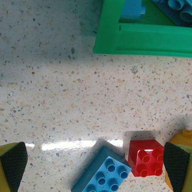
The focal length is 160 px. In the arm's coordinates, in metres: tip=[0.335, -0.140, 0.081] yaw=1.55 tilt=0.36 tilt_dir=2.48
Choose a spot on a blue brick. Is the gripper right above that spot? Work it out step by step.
Blue brick: at (103, 175)
Spot straight below the gripper: (80, 114)
Error right in the picture ≈ 0.019 m
Error up in the picture ≈ -0.058 m
Picture right, in the arm's axes = (cos(yaw), sin(yaw)) = (cos(1.55), sin(1.55)) = (0.021, 1.000)
Picture up, in the arm's axes = (-sin(yaw), cos(yaw)) = (-1.000, 0.021)
Move = error right × picture right + error up × picture up = 0.019 × (0.021, 1.000) + (-0.058) × (-1.000, 0.021) = (0.058, 0.018) m
Target = tip + move = (0.335, -0.140) + (0.058, 0.018) = (0.393, -0.122) m
Length of the move = √(0.058² + 0.018²) = 0.061 m
Lined up (within 0.02 m)? 0.061 ≥ 0.02, so no
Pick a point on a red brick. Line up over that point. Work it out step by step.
Red brick: at (146, 157)
Spot straight below the gripper: (80, 114)
Error right in the picture ≈ 0.064 m
Error up in the picture ≈ -0.043 m
Picture right, in the arm's axes = (cos(yaw), sin(yaw)) = (cos(1.55), sin(1.55)) = (0.021, 1.000)
Picture up, in the arm's axes = (-sin(yaw), cos(yaw)) = (-1.000, 0.021)
Move = error right × picture right + error up × picture up = 0.064 × (0.021, 1.000) + (-0.043) × (-1.000, 0.021) = (0.044, 0.063) m
Target = tip + move = (0.335, -0.140) + (0.044, 0.063) = (0.379, -0.077) m
Length of the move = √(0.044² + 0.063²) = 0.077 m
Already lined up (within 0.02 m)? 0.077 ≥ 0.02, so no
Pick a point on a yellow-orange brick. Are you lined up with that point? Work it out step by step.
Yellow-orange brick: at (186, 138)
Spot straight below the gripper: (80, 114)
Error right in the picture ≈ 0.115 m
Error up in the picture ≈ -0.031 m
Picture right, in the arm's axes = (cos(yaw), sin(yaw)) = (cos(1.55), sin(1.55)) = (0.021, 1.000)
Picture up, in the arm's axes = (-sin(yaw), cos(yaw)) = (-1.000, 0.021)
Move = error right × picture right + error up × picture up = 0.115 × (0.021, 1.000) + (-0.031) × (-1.000, 0.021) = (0.033, 0.114) m
Target = tip + move = (0.335, -0.140) + (0.033, 0.114) = (0.368, -0.026) m
Length of the move = √(0.033² + 0.114²) = 0.119 m
Lined up (within 0.02 m)? 0.119 ≥ 0.02, so no
